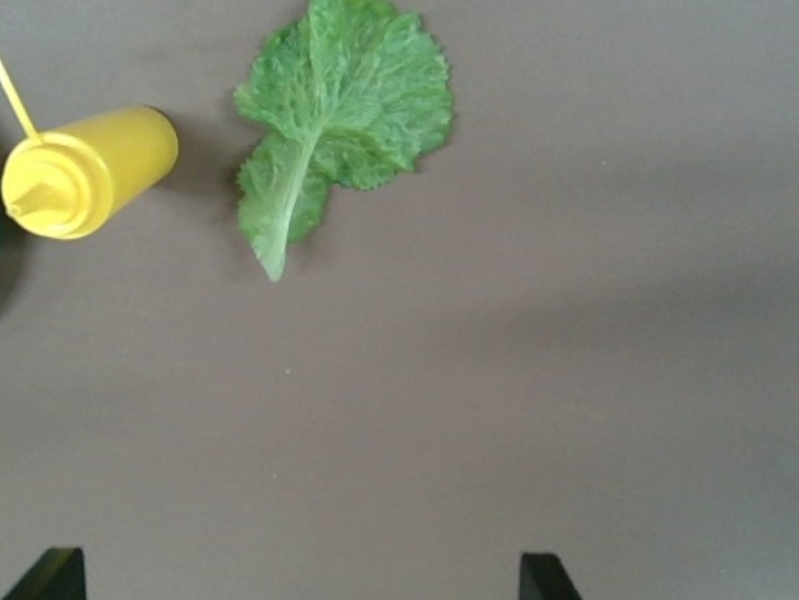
> After turning the image 90 degrees clockwise, is the yellow squeeze bottle near (71,174) above or below the green lettuce leaf?
A) above
B) below
A
> Which appears later when sweeping across the photo from left to right, the green lettuce leaf or the yellow squeeze bottle near (71,174)?
A) the yellow squeeze bottle
B) the green lettuce leaf
B
